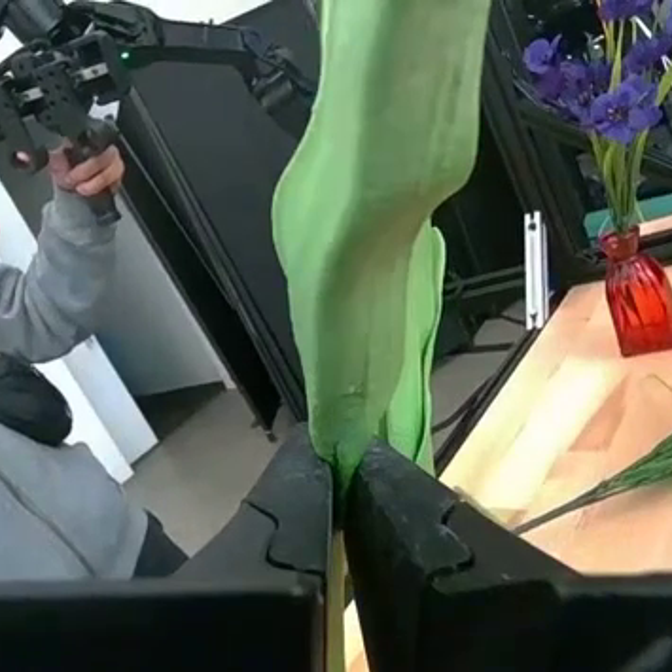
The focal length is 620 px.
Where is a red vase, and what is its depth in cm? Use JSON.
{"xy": [644, 305], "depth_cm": 54.4}
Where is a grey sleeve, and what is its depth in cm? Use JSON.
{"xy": [21, 313], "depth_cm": 75.3}
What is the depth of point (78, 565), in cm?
69.3
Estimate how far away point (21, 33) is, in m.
0.644
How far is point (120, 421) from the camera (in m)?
3.605
